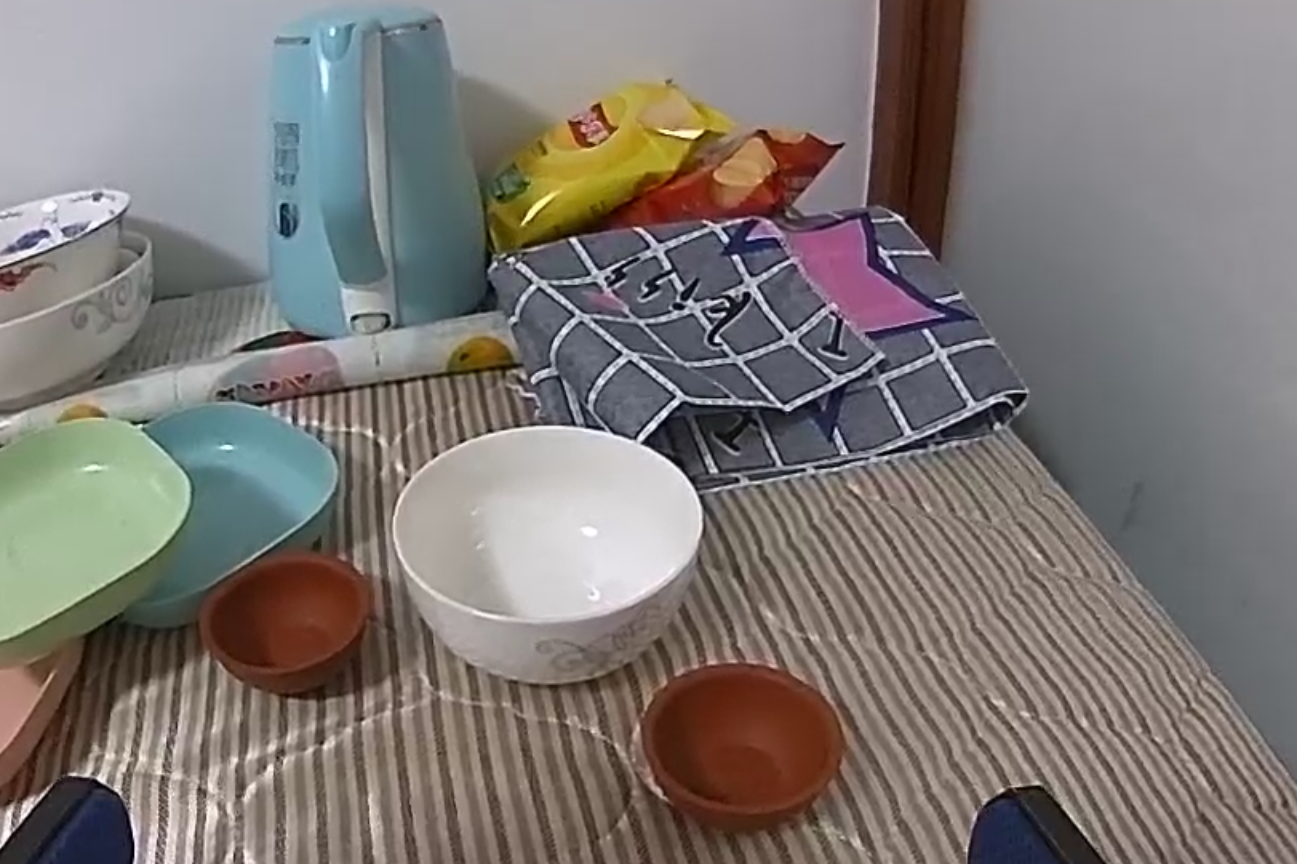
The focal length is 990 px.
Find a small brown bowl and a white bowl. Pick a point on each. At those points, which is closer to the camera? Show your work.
Small brown bowl: at (741, 748), depth ≈ 35.5 cm
White bowl: at (546, 552), depth ≈ 43.1 cm
Depths: 35.5 < 43.1
Closer to the camera: small brown bowl
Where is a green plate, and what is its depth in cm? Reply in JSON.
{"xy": [56, 532], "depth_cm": 42.7}
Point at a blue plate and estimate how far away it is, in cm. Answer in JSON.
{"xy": [261, 480], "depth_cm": 49.9}
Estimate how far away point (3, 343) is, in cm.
51.4
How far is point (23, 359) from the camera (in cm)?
52.6
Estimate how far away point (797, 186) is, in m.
0.593
